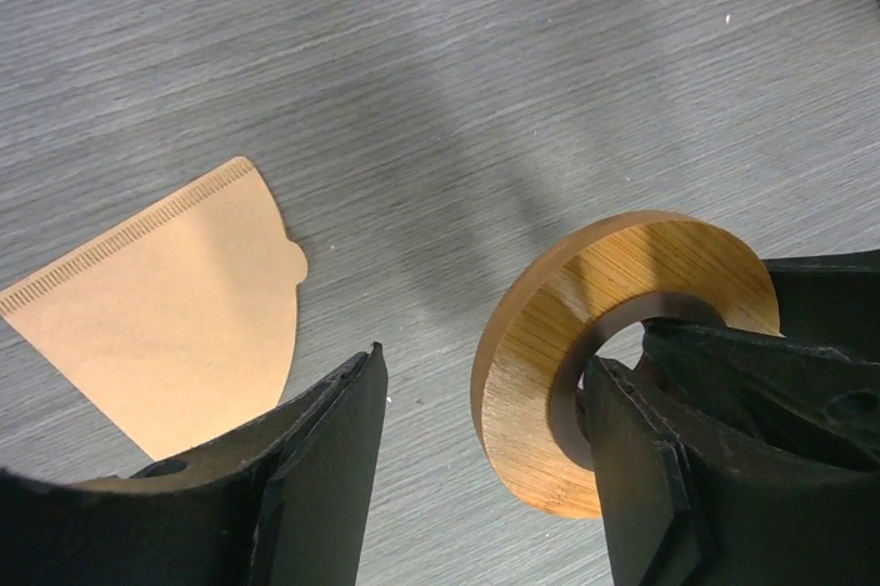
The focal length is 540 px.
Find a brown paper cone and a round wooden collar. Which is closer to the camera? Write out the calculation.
Brown paper cone: pixel (158, 312), depth ~ 22.8 cm
Round wooden collar: pixel (648, 265), depth ~ 14.2 cm
Depths: 14.2 < 22.8
Closer: round wooden collar
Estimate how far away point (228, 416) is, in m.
0.245
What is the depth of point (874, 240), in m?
0.318
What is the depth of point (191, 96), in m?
0.214
